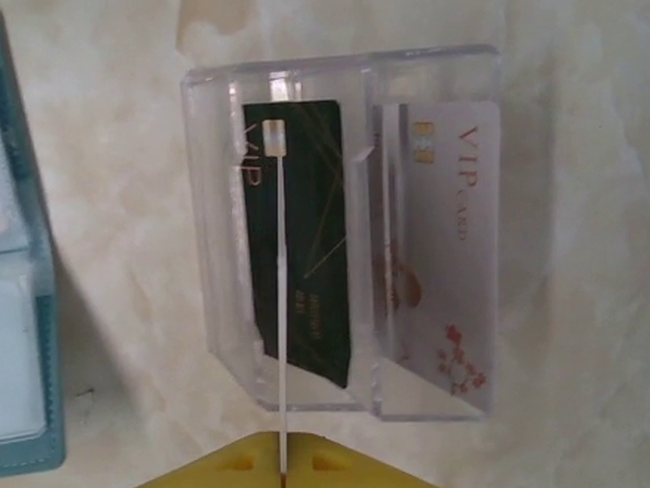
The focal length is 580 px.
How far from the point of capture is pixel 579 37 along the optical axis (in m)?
0.210

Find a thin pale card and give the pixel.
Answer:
(282,312)

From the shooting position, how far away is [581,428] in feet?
0.820

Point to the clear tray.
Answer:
(341,64)

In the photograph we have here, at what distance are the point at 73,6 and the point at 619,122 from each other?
196 millimetres

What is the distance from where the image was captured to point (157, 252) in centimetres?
20.8

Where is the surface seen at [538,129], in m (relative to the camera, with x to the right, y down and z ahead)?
(0.077, -0.042, 0.216)

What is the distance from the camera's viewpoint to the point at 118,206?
0.202 m

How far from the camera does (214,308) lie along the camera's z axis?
21.6cm

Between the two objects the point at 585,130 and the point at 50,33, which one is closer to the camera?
the point at 50,33

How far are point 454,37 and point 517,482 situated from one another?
0.602ft

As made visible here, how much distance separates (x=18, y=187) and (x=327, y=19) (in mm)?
120

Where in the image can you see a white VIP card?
(448, 253)

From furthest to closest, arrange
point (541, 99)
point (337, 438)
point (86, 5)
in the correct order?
1. point (337, 438)
2. point (541, 99)
3. point (86, 5)

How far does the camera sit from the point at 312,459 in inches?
3.21

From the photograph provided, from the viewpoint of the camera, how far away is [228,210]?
0.666 ft

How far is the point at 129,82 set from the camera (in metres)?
0.192

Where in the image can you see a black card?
(315,268)

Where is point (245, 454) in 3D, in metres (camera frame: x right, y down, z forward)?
(-0.011, 0.030, 0.082)

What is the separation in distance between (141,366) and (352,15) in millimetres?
148
